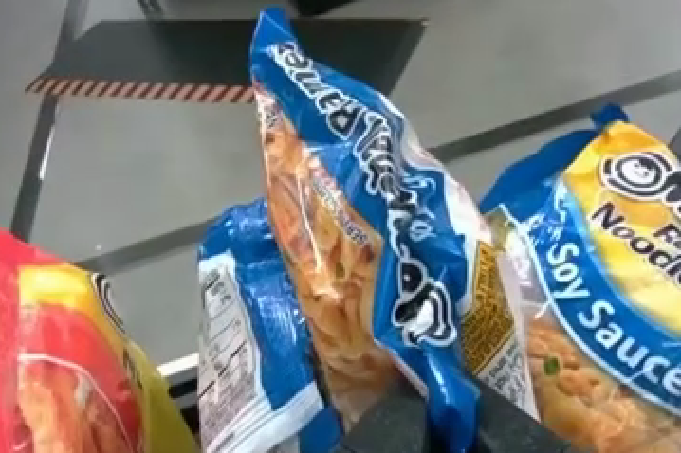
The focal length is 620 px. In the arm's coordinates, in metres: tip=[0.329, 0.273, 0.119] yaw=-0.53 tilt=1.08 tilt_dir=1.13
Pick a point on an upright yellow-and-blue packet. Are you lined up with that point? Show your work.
Upright yellow-and-blue packet: pixel (357, 264)
Going straight down, the gripper lands at: (436, 393)
Gap right in the picture ≈ -0.012 m
Gap up in the picture ≈ 0.018 m
Picture right, in the arm's axes = (cos(yaw), sin(yaw)) = (cos(-0.53), sin(-0.53)) = (0.863, -0.506)
Picture up, in the arm's axes = (-sin(yaw), cos(yaw)) = (0.506, 0.863)
Move = gap right · picture right + gap up · picture up = -0.012 · (0.863, -0.506) + 0.018 · (0.506, 0.863) = (-0.001, 0.022) m
New position = tip + move = (0.329, 0.273) + (-0.001, 0.022) = (0.328, 0.295) m
Distance to move = √((-0.001)² + 0.022²) = 0.022 m
Lined up (within 0.02 m)? 0.022 ≥ 0.02, so no
